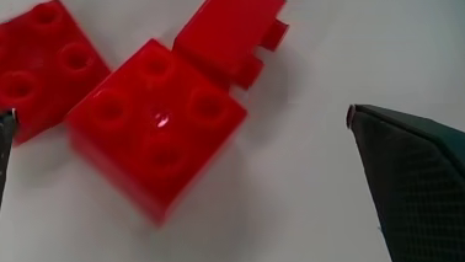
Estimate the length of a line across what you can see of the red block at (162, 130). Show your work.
Real span ≈ 3.4 cm
Edges: (106, 79), (202, 168)
Apparent span = sqrt((202 - 106)^2 + (168 - 79)^2) = 131 px
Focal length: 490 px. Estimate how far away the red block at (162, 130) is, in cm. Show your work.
Distance = focal length * real span / apparent span = 490 * 3.4 / 131 = 12.7 cm
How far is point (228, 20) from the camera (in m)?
0.146
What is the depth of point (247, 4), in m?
0.149
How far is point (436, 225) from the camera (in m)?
0.074
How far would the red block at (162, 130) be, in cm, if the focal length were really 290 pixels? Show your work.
Distance = focal length * real span / apparent span = 290 * 3.4 / 131 = 7.5 cm
